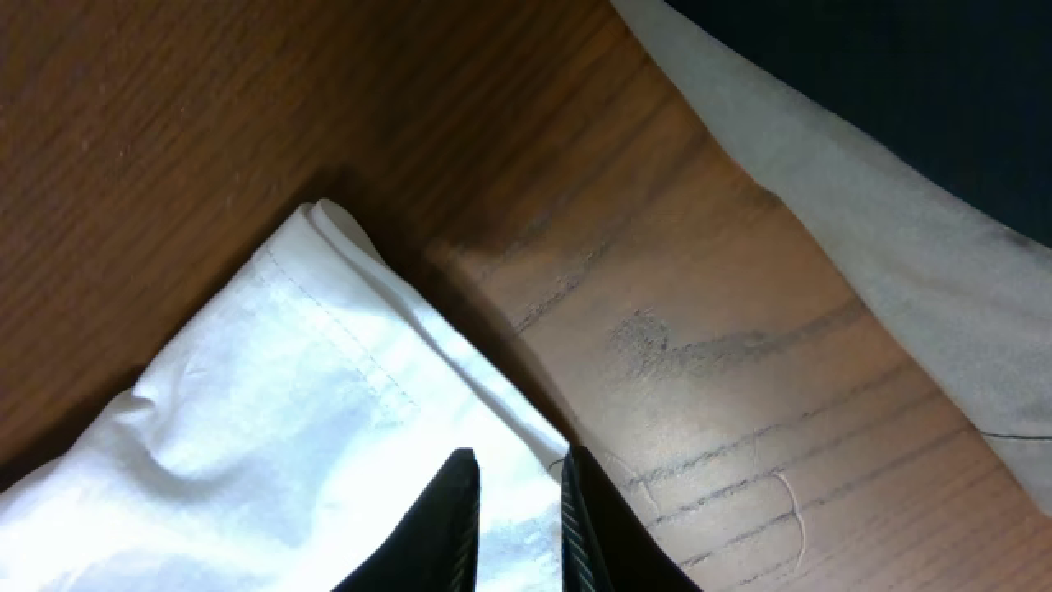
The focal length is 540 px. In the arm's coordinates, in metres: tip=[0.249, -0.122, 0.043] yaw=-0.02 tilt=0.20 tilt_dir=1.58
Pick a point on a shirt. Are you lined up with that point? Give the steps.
Shirt: pixel (281, 410)
Where the gripper would land: (522, 372)
Gap right in the image ~ -0.065 m
Gap up in the image ~ -0.008 m
Image right, in the arm's axes = (cos(yaw), sin(yaw)) = (cos(-0.02), sin(-0.02)) = (1.000, -0.020)
Image up, in the arm's axes = (-sin(yaw), cos(yaw)) = (0.020, 1.000)
Move = gap right * image right + gap up * image up = -0.065 * (1.000, -0.020) + (-0.008) * (0.020, 1.000) = (-0.065, -0.007) m
Target = tip + move = (0.249, -0.122) + (-0.065, -0.007) = (0.184, -0.129) m
Distance to move = sqrt((-0.065)**2 + (-0.007)**2) = 0.065 m
Lined up (within 0.02 m)? 0.065 >= 0.02, so no
